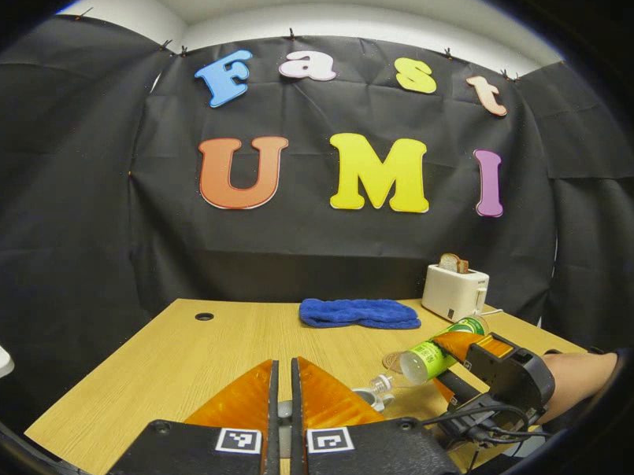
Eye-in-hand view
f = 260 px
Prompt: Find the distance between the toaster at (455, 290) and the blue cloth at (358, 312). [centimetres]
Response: Around 29.5 centimetres.

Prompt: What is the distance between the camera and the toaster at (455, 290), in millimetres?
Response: Close to 633 millimetres.

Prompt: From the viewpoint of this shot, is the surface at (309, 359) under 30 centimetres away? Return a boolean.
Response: false

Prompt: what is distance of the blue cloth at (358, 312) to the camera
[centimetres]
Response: Somewhere near 65.2 centimetres.

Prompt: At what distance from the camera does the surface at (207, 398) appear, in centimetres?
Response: 28.3 centimetres.

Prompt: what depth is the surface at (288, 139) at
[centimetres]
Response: It's roughly 82.1 centimetres from the lens.

